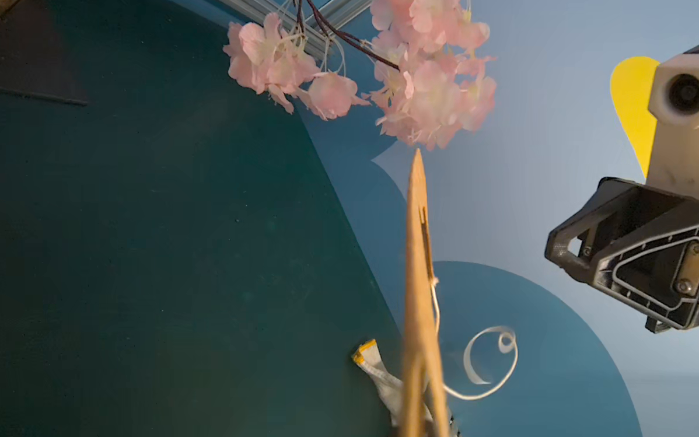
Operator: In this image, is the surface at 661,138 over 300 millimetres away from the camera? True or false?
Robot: False.
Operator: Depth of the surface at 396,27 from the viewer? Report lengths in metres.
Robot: 0.303 metres.
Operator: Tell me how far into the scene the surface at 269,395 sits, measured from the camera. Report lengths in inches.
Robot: 16.4 inches.
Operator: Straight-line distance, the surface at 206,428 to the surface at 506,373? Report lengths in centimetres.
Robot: 56.1 centimetres.
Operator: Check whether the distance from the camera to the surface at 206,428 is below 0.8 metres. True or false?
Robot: True.
